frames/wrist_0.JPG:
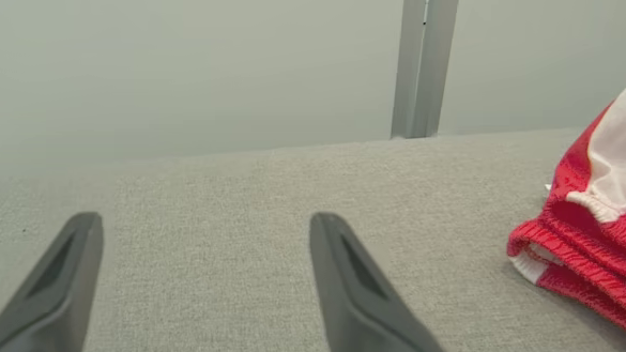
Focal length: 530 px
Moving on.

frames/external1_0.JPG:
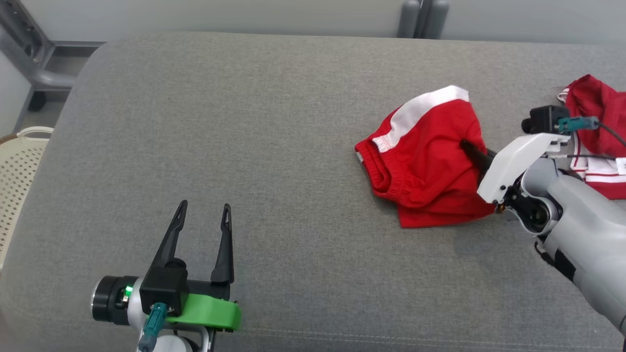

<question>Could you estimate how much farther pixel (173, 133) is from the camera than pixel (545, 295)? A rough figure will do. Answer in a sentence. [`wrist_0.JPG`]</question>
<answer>Pixel (173, 133) is more remote from the camera than pixel (545, 295) by 448 mm.</answer>
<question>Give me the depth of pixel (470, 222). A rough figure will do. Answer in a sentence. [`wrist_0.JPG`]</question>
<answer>The distance between the lens and pixel (470, 222) is 378 mm.</answer>
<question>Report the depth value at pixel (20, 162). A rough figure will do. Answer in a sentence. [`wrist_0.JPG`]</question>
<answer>The range from the camera to pixel (20, 162) is 724 mm.</answer>
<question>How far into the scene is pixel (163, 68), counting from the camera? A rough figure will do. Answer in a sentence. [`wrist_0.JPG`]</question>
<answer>Looking through the camera, pixel (163, 68) is about 718 mm away.</answer>
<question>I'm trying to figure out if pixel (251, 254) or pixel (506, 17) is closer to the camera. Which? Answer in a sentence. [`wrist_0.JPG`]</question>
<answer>Of pixel (251, 254) and pixel (506, 17), the one in front from the camera's view is pixel (251, 254).</answer>
